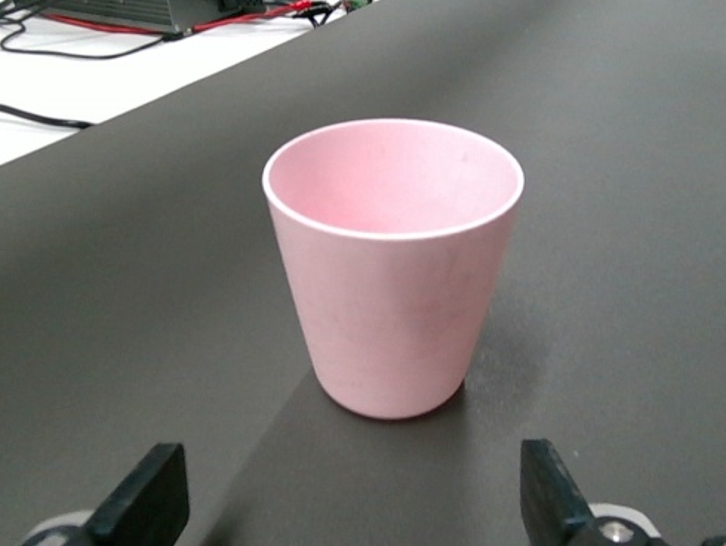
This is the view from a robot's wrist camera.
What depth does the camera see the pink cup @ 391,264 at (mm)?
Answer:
146 mm, roughly.
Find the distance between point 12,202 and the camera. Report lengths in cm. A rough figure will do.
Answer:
Roughly 33 cm from the viewpoint.
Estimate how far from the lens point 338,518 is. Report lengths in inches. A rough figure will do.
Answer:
The depth is 7 in.
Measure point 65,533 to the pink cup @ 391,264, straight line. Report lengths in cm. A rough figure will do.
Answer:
Somewhere around 9 cm.
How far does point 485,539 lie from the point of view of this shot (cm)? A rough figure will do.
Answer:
Close to 16 cm.
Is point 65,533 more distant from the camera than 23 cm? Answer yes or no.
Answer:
No.
